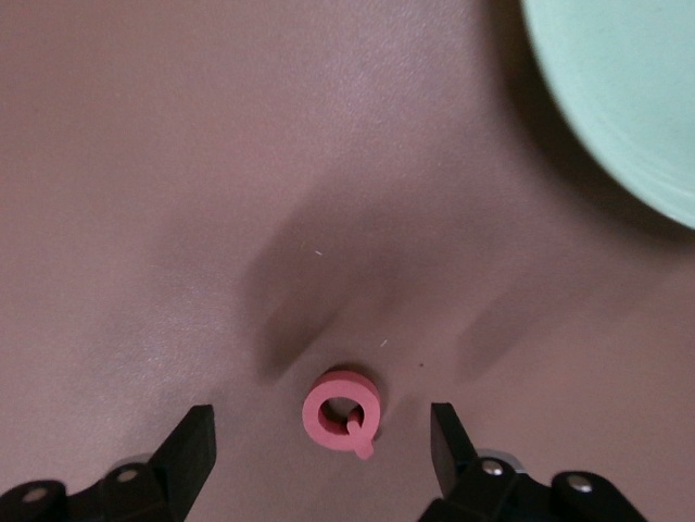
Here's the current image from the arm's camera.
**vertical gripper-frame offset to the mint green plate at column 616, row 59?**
5.2 inches up.

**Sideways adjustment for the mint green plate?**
Looks like 4.0 inches to the right.

